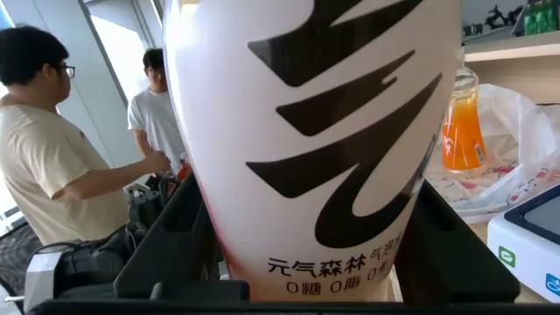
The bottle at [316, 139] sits 5.6 centimeters from the camera.
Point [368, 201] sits 6.5 centimeters from the camera.
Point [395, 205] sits 6.9 centimeters from the camera.
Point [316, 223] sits 6.7 centimeters from the camera.
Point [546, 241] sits 24.8 centimeters from the camera.
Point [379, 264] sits 8.0 centimeters from the camera.
